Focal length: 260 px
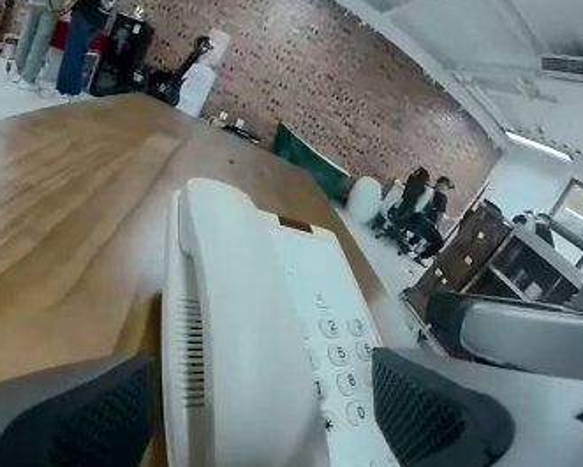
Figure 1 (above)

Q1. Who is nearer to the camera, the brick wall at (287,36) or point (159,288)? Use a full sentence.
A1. From the camera's viewpoint, the closer of the brick wall at (287,36) and point (159,288) is point (159,288).

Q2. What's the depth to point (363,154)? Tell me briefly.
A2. The photo places point (363,154) at a depth of 12.3 ft.

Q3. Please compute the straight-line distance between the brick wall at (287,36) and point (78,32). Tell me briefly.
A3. The brick wall at (287,36) and point (78,32) are 7.6 ft apart.

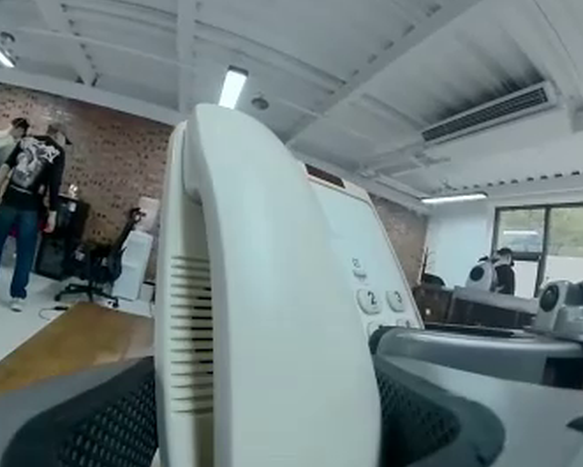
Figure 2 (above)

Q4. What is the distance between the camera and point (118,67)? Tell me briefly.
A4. In camera coordinates, point (118,67) has a depth of 8.7 ft.

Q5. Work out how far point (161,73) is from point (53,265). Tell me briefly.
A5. The distance from point (161,73) to point (53,265) is 8.9 ft.

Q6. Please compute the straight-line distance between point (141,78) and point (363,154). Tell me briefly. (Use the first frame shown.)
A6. distance from point (141,78) to point (363,154) is roughly 9.9 ft

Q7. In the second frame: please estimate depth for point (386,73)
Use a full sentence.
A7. The estimated depth of point (386,73) from the camera is 6.4 ft.

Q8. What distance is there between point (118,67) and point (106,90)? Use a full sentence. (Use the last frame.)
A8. The actual distance between point (118,67) and point (106,90) is close to 2.1 ft.

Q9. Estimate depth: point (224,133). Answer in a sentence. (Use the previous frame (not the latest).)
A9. The distance from the camera to point (224,133) comes out to 2.4 ft.

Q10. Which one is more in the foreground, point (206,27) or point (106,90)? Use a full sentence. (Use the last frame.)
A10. Of point (206,27) and point (106,90), the camera is closer to point (206,27).

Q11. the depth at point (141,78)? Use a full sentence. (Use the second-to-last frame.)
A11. Seen from the camera, point (141,78) lies at a depth of 6.4 ft.

